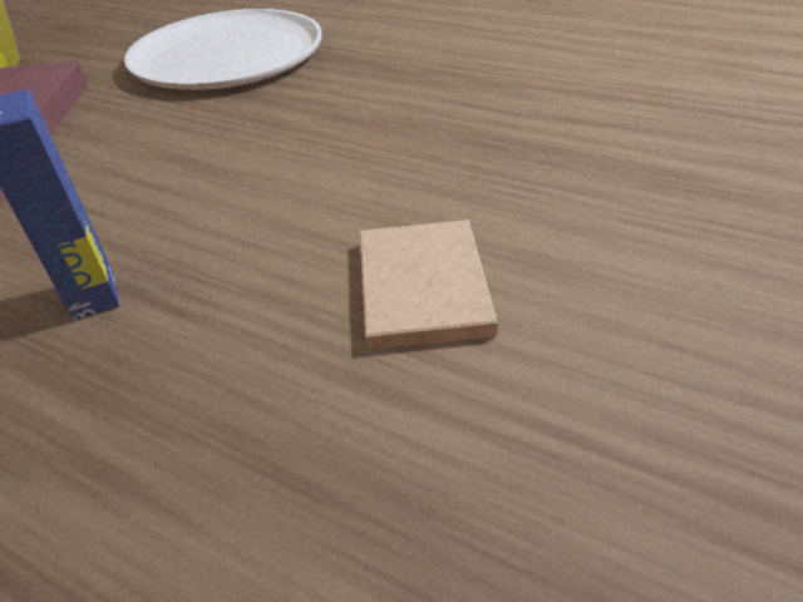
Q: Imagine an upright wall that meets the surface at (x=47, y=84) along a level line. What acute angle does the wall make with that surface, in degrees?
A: 90°
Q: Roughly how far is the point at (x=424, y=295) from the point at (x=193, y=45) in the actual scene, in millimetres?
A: 338 millimetres
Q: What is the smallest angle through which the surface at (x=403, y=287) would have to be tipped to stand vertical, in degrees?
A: 90°
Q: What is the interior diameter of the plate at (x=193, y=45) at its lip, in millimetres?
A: 131 millimetres
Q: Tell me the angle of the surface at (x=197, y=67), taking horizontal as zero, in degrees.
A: 0°
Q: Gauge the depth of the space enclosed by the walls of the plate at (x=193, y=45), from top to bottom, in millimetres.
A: 9 millimetres
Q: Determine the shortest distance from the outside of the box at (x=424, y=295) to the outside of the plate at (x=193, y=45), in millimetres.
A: 184 millimetres
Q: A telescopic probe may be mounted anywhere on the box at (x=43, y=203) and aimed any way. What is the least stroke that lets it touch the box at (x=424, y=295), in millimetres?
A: 100 millimetres
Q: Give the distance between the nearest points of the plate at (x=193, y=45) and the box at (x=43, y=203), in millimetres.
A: 172 millimetres
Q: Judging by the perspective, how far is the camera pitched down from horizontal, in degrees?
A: 42°
